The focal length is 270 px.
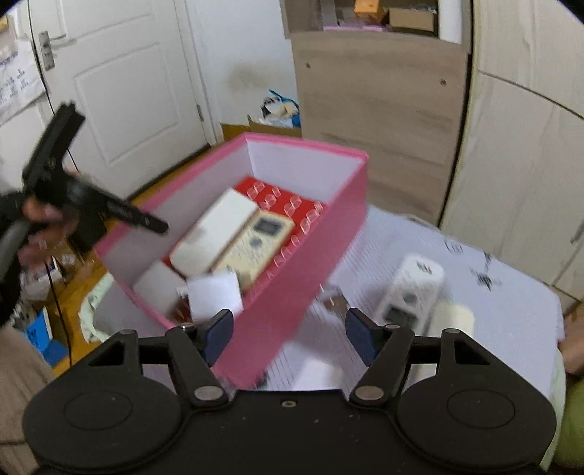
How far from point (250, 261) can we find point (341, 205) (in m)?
0.129

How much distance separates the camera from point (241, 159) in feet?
1.353

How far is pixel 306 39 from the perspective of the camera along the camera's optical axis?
541 millimetres

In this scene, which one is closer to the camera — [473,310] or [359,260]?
[473,310]

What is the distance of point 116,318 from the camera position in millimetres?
313

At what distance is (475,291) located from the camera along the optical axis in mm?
278

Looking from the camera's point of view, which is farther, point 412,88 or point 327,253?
point 412,88

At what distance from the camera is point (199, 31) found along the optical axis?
1.040 metres

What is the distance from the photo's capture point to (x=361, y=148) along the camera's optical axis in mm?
680

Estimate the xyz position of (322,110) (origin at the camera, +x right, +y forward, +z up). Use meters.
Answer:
(0.094, 0.671, 0.391)

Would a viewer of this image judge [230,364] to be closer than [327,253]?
Yes

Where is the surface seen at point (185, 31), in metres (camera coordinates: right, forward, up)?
(-0.545, 1.002, 1.166)

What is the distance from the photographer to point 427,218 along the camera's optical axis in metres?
0.678

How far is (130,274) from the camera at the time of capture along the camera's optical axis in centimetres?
30.0

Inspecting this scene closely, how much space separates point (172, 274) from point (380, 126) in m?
0.579

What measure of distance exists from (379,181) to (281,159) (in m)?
0.415

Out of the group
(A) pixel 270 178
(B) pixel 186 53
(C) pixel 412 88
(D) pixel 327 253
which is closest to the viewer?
(D) pixel 327 253

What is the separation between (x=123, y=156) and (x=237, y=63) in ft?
2.417

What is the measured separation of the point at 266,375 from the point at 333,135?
0.660 metres

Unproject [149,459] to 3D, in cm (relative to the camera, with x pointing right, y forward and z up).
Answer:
(-2.5, 3.4, -3.8)

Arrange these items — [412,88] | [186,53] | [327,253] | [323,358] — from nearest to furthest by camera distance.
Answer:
[323,358] < [327,253] < [412,88] < [186,53]

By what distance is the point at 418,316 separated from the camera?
0.257 meters

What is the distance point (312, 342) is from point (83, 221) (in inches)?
43.99
